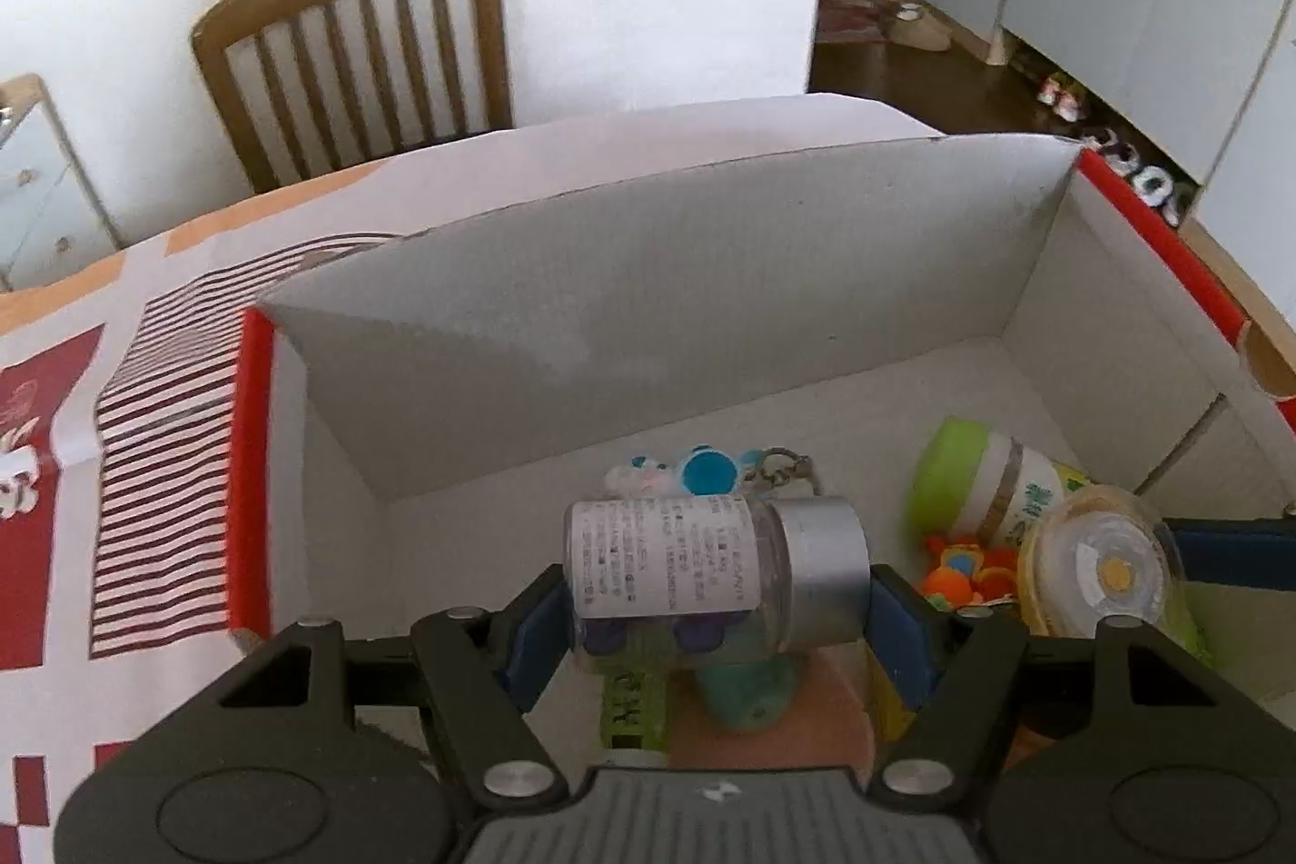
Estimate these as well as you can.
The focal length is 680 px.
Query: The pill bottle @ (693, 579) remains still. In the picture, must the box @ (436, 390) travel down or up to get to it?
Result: down
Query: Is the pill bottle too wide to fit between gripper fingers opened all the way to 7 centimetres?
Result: no
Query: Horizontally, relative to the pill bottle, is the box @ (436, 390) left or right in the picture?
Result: left
